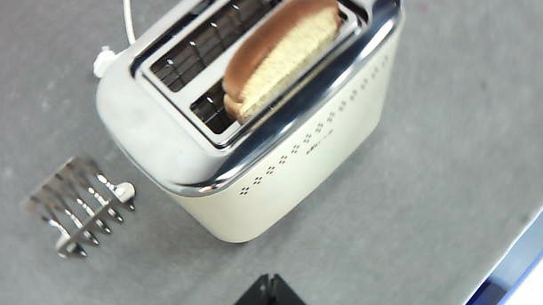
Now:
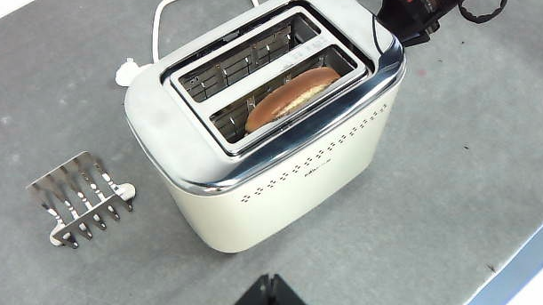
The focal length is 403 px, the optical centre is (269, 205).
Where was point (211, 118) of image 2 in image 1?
[191, 108]
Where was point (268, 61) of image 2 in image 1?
[246, 30]
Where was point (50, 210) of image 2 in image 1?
[51, 222]
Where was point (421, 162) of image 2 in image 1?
[435, 111]
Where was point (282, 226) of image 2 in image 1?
[291, 206]
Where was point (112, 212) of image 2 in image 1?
[114, 215]
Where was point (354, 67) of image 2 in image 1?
[343, 19]
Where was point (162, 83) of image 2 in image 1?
[133, 75]
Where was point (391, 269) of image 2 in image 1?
[415, 235]
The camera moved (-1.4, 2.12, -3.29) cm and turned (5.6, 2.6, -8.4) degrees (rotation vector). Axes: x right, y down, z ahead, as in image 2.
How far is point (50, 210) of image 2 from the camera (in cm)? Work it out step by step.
Same point in image 1: (51, 222)
Lens distortion: small
With the camera's turn undone = (51, 222) rotated by (-5.6, -2.6, 8.4) degrees = (23, 228)
Shift in x = 23 - 50 = -27 px
Pixels from centre = 23 - 269 = -246 px
Depth = (focal length × move right - pixels from centre × move ahead) / shift = (403 × (-1.4) - (-246) × (-3.29)) / (-27) = (-564.2 - 809.34) / (-27) = -1373.54 / (-27) = 50.9 cm
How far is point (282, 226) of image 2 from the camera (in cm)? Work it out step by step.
Same point in image 1: (291, 206)
Lens distortion: small
With the camera's turn undone = (291, 206) rotated by (-5.6, -2.6, 8.4) degrees = (270, 247)
Shift in y = 247 - 226 = 21 px
Pixels from centre = 247 - 205 = 42 px
Depth = (focal length × move down - pixels from centre × move ahead) / shift = (403 × 2.12 - 42 × (-3.29)) / 21 = (854.36 - (-138.18)) / 21 = 992.54 / 21 = 47.3 cm
